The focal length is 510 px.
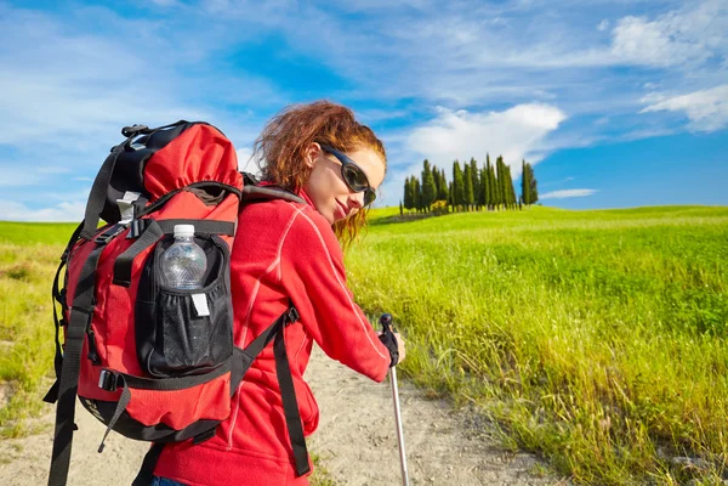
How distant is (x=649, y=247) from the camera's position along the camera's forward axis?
11781 millimetres

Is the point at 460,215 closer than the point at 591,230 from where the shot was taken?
No

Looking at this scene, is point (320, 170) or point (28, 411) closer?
point (320, 170)

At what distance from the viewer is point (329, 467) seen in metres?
3.83

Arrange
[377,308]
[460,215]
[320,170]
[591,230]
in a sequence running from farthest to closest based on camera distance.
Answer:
[460,215] > [591,230] > [377,308] > [320,170]

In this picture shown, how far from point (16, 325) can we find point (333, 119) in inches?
275

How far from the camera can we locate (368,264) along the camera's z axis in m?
8.96

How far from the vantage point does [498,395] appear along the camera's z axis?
13.8 ft

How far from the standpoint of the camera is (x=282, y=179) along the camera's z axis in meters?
2.03

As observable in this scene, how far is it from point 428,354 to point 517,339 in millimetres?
965

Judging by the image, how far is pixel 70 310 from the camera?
1.60 meters

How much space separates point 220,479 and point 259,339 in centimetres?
46

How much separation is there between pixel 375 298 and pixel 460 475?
11.9ft

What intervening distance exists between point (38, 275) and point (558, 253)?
11595mm

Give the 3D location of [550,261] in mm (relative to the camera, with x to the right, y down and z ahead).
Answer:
(3507, 354, 9562)

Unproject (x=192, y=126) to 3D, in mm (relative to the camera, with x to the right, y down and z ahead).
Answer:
(-612, -413, 1810)

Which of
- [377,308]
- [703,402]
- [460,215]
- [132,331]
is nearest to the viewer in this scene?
[132,331]

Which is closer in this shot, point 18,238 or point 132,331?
point 132,331

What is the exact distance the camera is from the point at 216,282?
1.53 metres

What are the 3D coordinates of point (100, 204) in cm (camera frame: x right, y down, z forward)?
(-95, -14, 183)

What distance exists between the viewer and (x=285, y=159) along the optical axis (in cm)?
204

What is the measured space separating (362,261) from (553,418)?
18.8 ft

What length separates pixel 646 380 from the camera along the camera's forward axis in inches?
150
